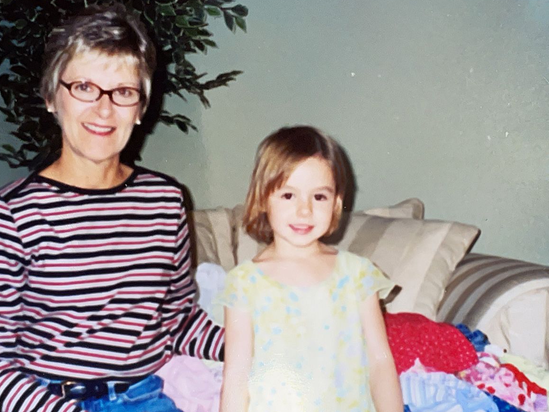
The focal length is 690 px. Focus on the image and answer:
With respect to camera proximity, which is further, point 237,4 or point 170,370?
point 237,4

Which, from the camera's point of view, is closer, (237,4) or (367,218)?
(367,218)

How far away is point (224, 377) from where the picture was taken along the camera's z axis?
0.94 metres

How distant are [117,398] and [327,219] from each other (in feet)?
1.39

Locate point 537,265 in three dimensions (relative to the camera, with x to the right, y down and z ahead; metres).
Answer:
(0.60, 0.14, 1.61)

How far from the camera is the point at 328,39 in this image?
238 centimetres

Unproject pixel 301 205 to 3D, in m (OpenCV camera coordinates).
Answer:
(0.04, 0.00, 1.00)

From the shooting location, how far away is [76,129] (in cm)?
110

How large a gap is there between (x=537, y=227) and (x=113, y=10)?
1555 millimetres

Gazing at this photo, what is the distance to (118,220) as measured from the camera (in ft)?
3.61

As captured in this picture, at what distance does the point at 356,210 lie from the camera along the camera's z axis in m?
2.38

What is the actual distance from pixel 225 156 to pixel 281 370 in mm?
1637

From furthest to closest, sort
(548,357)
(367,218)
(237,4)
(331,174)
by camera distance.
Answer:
(237,4), (367,218), (548,357), (331,174)

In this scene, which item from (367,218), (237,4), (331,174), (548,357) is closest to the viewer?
(331,174)

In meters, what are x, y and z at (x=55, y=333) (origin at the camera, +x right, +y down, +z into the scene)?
(-0.33, 0.19, 1.02)

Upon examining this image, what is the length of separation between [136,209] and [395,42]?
144 cm

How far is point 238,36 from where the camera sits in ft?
8.03

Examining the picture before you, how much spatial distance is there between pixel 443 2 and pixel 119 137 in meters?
1.46

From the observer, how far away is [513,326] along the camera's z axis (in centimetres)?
148

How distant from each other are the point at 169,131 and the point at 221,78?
1.49ft

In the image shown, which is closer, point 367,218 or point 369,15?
point 367,218

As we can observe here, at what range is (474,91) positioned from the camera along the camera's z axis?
87.5 inches

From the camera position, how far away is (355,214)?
192 cm
